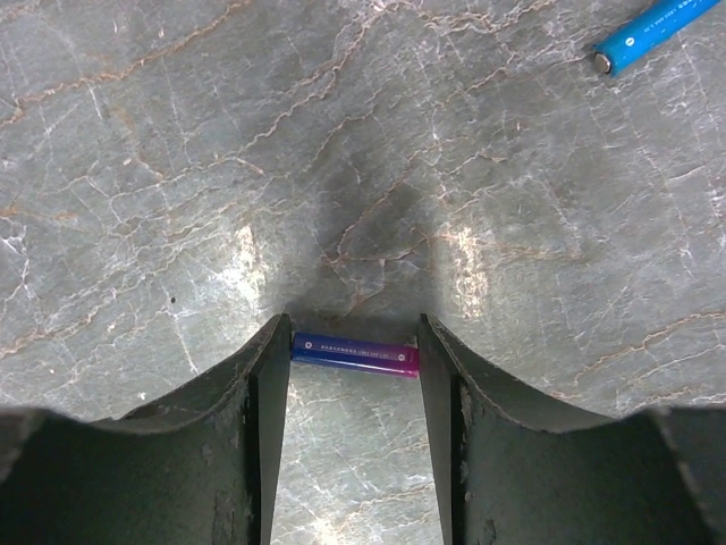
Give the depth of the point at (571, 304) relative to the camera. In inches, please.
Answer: Looks like 5.9 in.
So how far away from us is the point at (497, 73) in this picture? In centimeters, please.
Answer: About 13.5 cm.
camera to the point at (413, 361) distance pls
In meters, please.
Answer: Maybe 0.149 m.
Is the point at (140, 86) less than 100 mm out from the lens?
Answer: No
